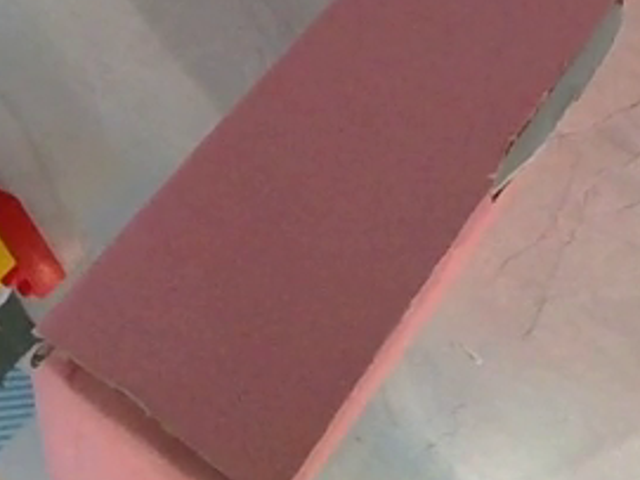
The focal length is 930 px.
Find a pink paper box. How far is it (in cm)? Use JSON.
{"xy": [227, 336], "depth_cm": 9.1}
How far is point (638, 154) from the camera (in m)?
0.208
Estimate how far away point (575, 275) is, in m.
0.252
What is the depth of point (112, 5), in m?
0.295
